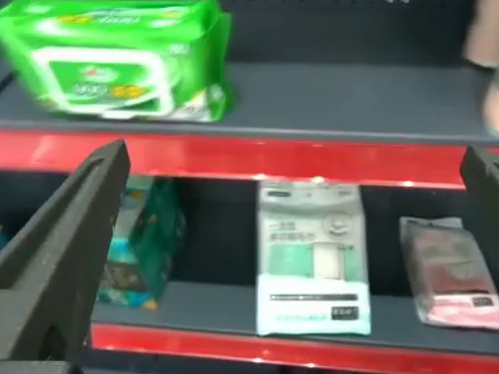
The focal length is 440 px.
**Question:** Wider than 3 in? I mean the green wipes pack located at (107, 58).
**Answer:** yes

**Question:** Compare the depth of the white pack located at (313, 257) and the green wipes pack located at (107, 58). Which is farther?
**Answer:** It's the white pack.

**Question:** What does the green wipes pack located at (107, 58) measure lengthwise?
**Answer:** Looks like 188 mm.

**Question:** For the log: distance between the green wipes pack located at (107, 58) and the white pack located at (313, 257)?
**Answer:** They're about 426 mm apart.

